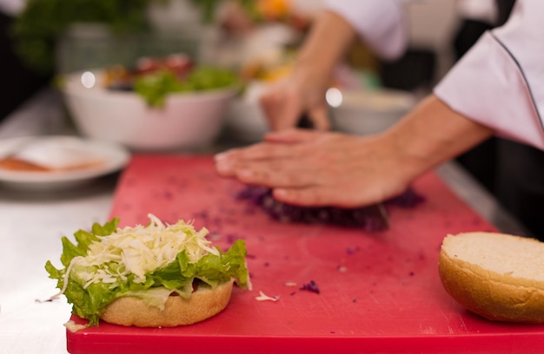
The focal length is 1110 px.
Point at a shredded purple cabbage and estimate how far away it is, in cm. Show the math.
Location: (326, 212)
Edge pixels: (235, 196), (421, 201)
Size in pixels = √((421 − 235)² + (201 − 196)²) = 186 px
Physical size ≈ 20.2 cm
Depth = focal length × physical size ÷ size in pixels = 1110 × 20.2 ÷ 186 = 120.5 cm
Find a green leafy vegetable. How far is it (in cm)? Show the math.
Location: (162, 274)
Edge pixels: (49, 272), (245, 255)
Size in pixels = √((245 − 49)² + (272 − 255)²) = 197 px
Physical size ≈ 16.2 cm
Depth = focal length × physical size ÷ size in pixels = 1110 × 16.2 ÷ 197 = 91.3 cm
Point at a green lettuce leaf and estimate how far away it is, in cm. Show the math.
Location: (153, 281)
Edge pixels: (50, 278), (247, 269)
Size in pixels = √((247 − 50)² + (278 − 269)²) = 197 px
Physical size ≈ 16.0 cm
Depth = focal length × physical size ÷ size in pixels = 1110 × 16.0 ÷ 197 = 90.2 cm
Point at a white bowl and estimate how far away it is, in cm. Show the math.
Location: (145, 119)
Edge pixels: (67, 107), (222, 124)
Size in pixels = √((222 − 67)² + (124 − 107)²) = 156 px
Physical size ≈ 20.9 cm
Depth = focal length × physical size ÷ size in pixels = 1110 × 20.9 ÷ 156 = 148.7 cm
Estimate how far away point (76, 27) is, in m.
1.727
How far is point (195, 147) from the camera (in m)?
1.573
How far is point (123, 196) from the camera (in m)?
1.262
